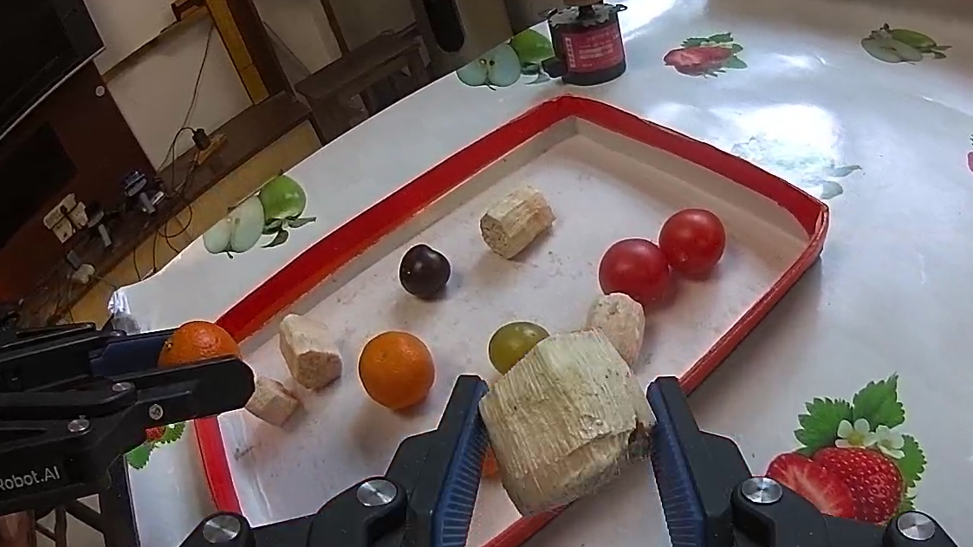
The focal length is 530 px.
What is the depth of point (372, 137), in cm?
40.2
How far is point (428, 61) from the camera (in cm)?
197.7
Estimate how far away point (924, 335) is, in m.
0.201
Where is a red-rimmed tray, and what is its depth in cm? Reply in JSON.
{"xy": [610, 171], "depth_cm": 32.6}
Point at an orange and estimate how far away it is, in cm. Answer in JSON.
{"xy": [393, 367], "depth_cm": 21.5}
